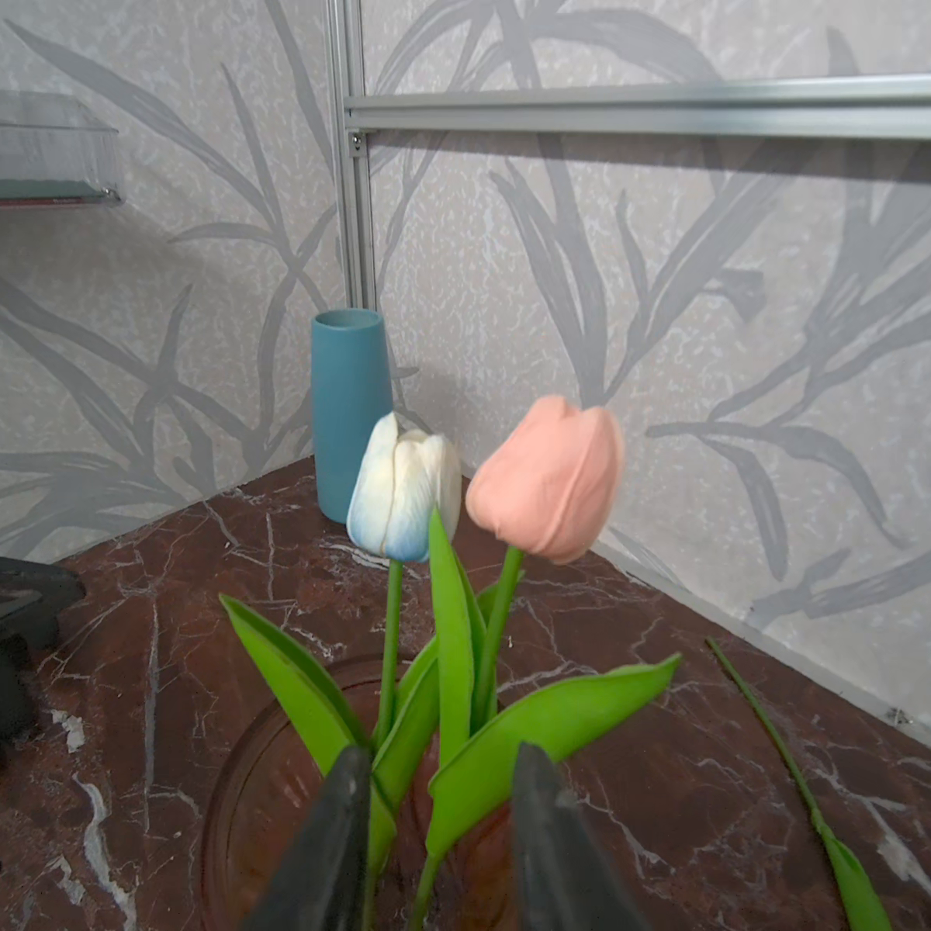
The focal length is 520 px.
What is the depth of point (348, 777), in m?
0.083
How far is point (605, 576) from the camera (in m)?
0.541
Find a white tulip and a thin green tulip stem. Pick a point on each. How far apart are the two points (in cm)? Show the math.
White tulip: pixel (410, 467), depth ≈ 16.4 cm
Thin green tulip stem: pixel (493, 625), depth ≈ 16.5 cm
Offset in the image plane ≈ 5.3 cm
Depth offset = 16.5 - 16.4 = 0.1 cm
Straight-line distance = √(offset in the image plane² + depth offset²) = √(5.3² + 0.1²) = 5.3 cm
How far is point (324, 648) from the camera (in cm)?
46.7
